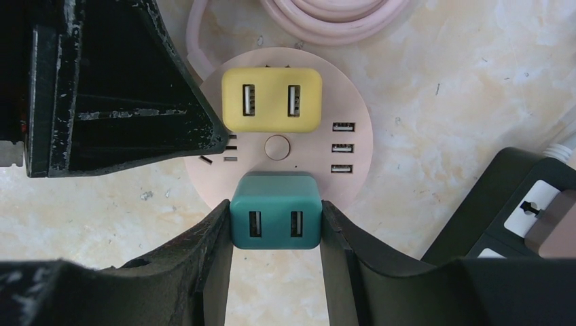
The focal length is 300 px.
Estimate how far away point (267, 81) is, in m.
0.113
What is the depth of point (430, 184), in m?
0.200
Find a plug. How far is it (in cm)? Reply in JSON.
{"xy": [270, 95], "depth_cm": 11.4}
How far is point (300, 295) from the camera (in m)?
0.221
